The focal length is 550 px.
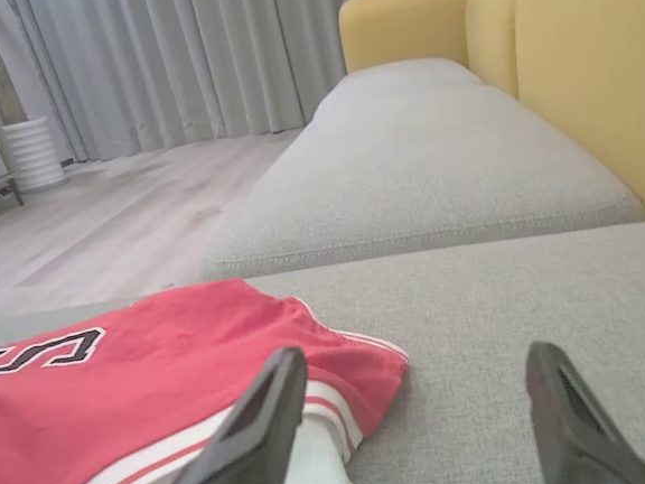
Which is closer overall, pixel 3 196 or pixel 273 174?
pixel 273 174

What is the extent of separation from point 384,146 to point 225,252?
341 millimetres

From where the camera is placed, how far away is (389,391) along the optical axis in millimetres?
255

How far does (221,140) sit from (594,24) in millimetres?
3192

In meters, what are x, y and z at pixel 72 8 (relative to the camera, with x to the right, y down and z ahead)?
(-1.454, -1.361, 3.697)

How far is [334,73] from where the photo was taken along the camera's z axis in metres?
3.666

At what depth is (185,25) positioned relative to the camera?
3.669 meters

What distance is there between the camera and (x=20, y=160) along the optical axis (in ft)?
10.511

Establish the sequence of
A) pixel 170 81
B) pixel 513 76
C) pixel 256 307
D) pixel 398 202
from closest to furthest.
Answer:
pixel 256 307, pixel 398 202, pixel 513 76, pixel 170 81

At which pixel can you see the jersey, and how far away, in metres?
(26, 429), 0.221 metres

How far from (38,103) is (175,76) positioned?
0.830 meters

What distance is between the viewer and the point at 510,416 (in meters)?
0.240

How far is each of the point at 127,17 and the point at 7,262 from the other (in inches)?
82.44

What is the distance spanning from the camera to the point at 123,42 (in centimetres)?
374.2

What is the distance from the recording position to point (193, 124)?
152.35 inches

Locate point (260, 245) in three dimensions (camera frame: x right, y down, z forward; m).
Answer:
(-0.072, 0.006, 0.679)

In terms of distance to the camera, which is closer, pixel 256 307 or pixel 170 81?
pixel 256 307

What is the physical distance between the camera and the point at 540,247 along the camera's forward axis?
16.58 inches
